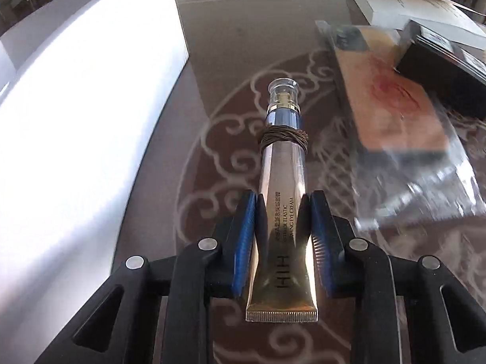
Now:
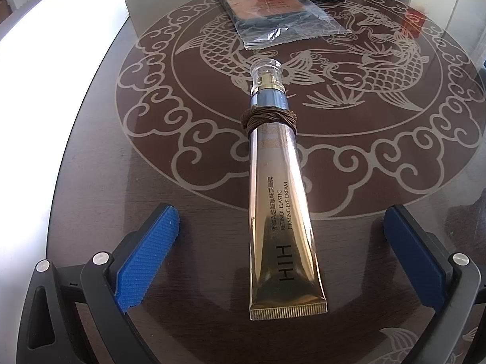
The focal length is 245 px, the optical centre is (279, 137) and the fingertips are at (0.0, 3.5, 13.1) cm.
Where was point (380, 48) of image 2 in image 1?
out of view
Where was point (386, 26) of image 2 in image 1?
out of view
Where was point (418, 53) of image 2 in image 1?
out of view
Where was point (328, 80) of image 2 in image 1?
[470, 288]
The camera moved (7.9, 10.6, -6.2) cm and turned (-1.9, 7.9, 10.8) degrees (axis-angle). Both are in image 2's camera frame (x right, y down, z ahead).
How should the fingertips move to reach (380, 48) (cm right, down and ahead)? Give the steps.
In image 1: out of view, so can't triangulate
Depth ~ 19.9 cm
Right of the camera ~ 9.2 cm
Down from the camera ~ -8.2 cm
From the fingertips = (right, down, depth) - fingertips = (9.2, -8.2, 19.9) - (0.0, 3.5, 13.1) = (9.2, -11.7, 6.8) cm
Is that point where the fingertips would close? no
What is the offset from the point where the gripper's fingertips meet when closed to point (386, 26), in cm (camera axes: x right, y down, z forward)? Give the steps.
In image 1: out of view, so can't triangulate
Depth ~ 22.6 cm
Right of the camera ~ 11.5 cm
Down from the camera ~ -12.1 cm
From the fingertips = (right, down, depth) - fingertips = (11.5, -12.1, 22.6) - (0.0, 3.5, 13.1) = (11.5, -15.6, 9.5) cm
Is that point where the fingertips would close? no
